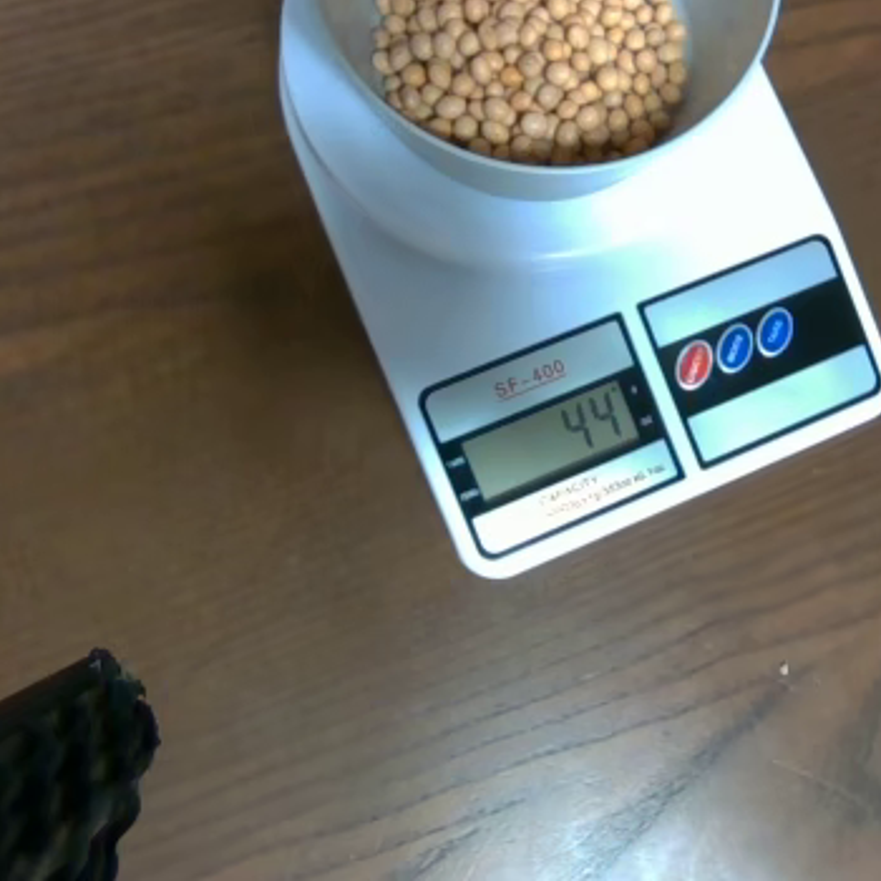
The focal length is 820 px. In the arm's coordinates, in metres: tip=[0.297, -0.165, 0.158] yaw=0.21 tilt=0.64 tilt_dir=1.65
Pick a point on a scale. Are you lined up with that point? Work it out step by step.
Scale: pixel (622, 331)
Where the gripper would land, going straight down: (481, 626)
Gap right in the image ≈ 0.041 m
Gap up in the image ≈ 0.091 m
Image right, in the arm's axes = (cos(yaw), sin(yaw)) = (cos(0.21), sin(0.21)) = (0.978, 0.208)
Image up, in the arm's axes = (-sin(yaw), cos(yaw)) = (-0.208, 0.978)
Move = gap right × image right + gap up × image up = 0.041 × (0.978, 0.208) + 0.091 × (-0.208, 0.978) = (0.021, 0.098) m
New position = tip + move = (0.297, -0.165) + (0.021, 0.098) = (0.318, -0.067) m
Length of the move = √(0.021² + 0.098²) = 0.100 m
Lined up (within 0.02 m)? 0.100 ≥ 0.02, so no
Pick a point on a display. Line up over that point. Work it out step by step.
Display: pixel (577, 429)
Where the gripper would land, going straight down: (481, 626)
Gap right in the image ≈ 0.027 m
Gap up in the image ≈ 0.061 m
Image right, in the arm's axes = (cos(yaw), sin(yaw)) = (cos(0.21), sin(0.21)) = (0.978, 0.208)
Image up, in the arm's axes = (-sin(yaw), cos(yaw)) = (-0.208, 0.978)
Move = gap right × image right + gap up × image up = 0.027 × (0.978, 0.208) + 0.061 × (-0.208, 0.978) = (0.014, 0.065) m
New position = tip + move = (0.297, -0.165) + (0.014, 0.065) = (0.311, -0.100) m
Length of the move = √(0.014² + 0.065²) = 0.066 m
Lined up already (within 0.02 m)? 0.066 ≥ 0.02, so no
